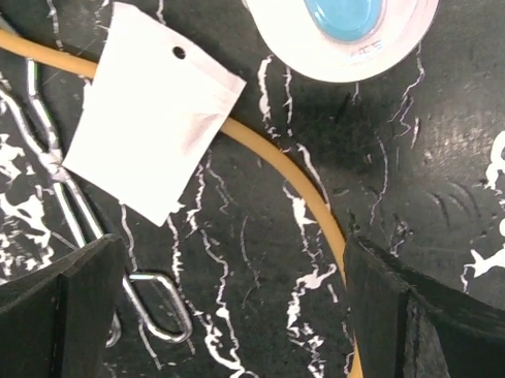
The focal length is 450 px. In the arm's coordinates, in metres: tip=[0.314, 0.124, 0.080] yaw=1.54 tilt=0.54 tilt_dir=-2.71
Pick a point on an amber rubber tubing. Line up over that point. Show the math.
Amber rubber tubing: pixel (55, 58)
Where the gripper would land: (273, 175)
Error right in the picture ≈ -0.098 m
Error up in the picture ≈ 0.052 m
Picture right, in the arm's axes = (cos(yaw), sin(yaw)) = (cos(1.54), sin(1.54)) = (0.031, 1.000)
Picture up, in the arm's axes = (-sin(yaw), cos(yaw)) = (-1.000, 0.031)
Move = error right * picture right + error up * picture up = -0.098 * (0.031, 1.000) + 0.052 * (-1.000, 0.031) = (-0.055, -0.096) m
Goal = tip + move = (0.314, 0.124) + (-0.055, -0.096) = (0.259, 0.028) m
Distance to move = sqrt((-0.055)^2 + (-0.096)^2) = 0.111 m
Lined up to begin with (within 0.02 m)? 0.111 >= 0.02, so no
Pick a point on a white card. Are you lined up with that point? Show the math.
White card: pixel (161, 96)
Where the gripper would land: (273, 175)
Error right in the picture ≈ -0.047 m
Error up in the picture ≈ 0.038 m
Picture right, in the arm's axes = (cos(yaw), sin(yaw)) = (cos(1.54), sin(1.54)) = (0.031, 1.000)
Picture up, in the arm's axes = (-sin(yaw), cos(yaw)) = (-1.000, 0.031)
Move = error right * picture right + error up * picture up = -0.047 * (0.031, 1.000) + 0.038 * (-1.000, 0.031) = (-0.039, -0.046) m
Goal = tip + move = (0.314, 0.124) + (-0.039, -0.046) = (0.275, 0.078) m
Distance to move = sqrt((-0.039)^2 + (-0.046)^2) = 0.060 m
Lined up (within 0.02 m)? 0.060 >= 0.02, so no
